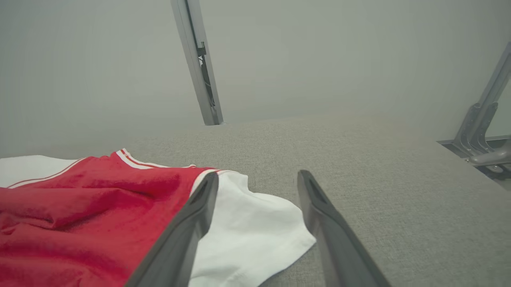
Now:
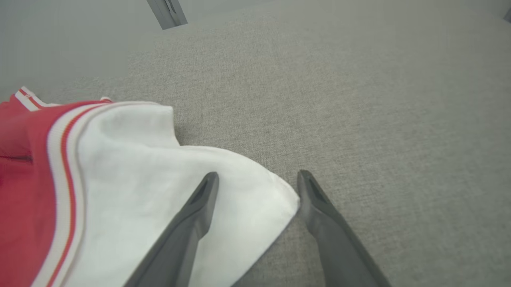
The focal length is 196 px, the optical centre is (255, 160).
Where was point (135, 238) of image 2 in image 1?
[227, 241]
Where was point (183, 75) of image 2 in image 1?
[240, 157]
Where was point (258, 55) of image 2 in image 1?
[285, 152]
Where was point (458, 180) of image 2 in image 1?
[397, 226]
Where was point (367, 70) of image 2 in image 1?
[348, 167]
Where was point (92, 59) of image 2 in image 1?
[169, 137]
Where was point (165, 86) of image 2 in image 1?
[229, 162]
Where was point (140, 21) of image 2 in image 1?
[187, 112]
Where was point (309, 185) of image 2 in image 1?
on the gripper
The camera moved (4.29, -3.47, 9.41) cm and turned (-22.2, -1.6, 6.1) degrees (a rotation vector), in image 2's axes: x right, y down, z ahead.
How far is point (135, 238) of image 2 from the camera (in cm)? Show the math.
Same point in image 1: (227, 241)
Lens distortion: small
Corrected for the turn = (227, 241) rotated by (22.2, 1.6, -6.1) degrees = (239, 163)
Disparity in x = 239 - 135 = 104 px
Pixels from centre = 239 - 255 = -16 px
Depth = (focal length * move right - pixels from centre * move ahead) / disparity = (196 * 4.29 - (-16) * 9.41) / 104 = (840.84 - (-150.56)) / 104 = 991.4 / 104 = 9.5 cm
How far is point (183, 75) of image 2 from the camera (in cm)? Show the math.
Same point in image 1: (240, 157)
Lens distortion: small
Corrected for the turn = (240, 157) rotated by (22.2, 1.6, -6.1) degrees = (240, 78)
Disparity in x = 240 - 183 = 57 px
Pixels from centre = 240 - 255 = -15 px
Depth = (focal length * move right - pixels from centre * move ahead) / disparity = (196 * 4.29 - (-15) * 9.41) / 57 = (840.84 - (-141.15)) / 57 = 981.99 / 57 = 17.2 cm
